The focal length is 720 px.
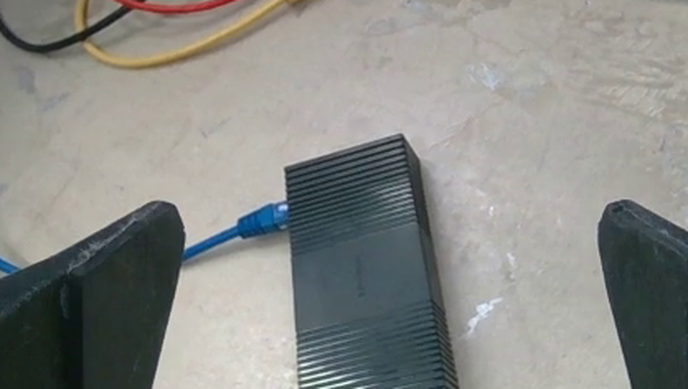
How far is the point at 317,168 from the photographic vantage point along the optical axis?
0.368 meters

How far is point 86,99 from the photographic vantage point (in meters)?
0.498

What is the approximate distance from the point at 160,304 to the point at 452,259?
0.228 metres

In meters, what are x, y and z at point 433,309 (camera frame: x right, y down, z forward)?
(0.039, 0.050, 0.315)

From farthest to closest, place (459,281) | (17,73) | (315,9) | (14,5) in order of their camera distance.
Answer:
(14,5), (17,73), (315,9), (459,281)

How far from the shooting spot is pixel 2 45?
563mm

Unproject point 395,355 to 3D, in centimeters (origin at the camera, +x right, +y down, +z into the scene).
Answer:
(2.3, 6.8, 31.1)

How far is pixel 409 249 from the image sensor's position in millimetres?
330

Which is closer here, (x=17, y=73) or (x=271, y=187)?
(x=271, y=187)

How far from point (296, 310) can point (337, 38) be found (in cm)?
18.3

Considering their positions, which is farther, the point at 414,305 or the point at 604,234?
the point at 414,305

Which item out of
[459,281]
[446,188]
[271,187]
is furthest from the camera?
[271,187]

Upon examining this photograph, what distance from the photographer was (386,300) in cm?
32.4

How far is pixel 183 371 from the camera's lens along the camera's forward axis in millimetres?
376

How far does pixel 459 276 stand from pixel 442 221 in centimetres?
3.0

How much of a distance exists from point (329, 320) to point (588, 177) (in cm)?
14.1

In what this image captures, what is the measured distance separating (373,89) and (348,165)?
70 mm

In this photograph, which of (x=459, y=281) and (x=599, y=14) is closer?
(x=459, y=281)

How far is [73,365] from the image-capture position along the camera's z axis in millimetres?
104

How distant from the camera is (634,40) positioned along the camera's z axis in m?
0.365

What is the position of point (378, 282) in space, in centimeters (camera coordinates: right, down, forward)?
(1.6, 4.0, 32.9)

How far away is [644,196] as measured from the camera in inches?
12.87

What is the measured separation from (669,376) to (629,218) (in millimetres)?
34
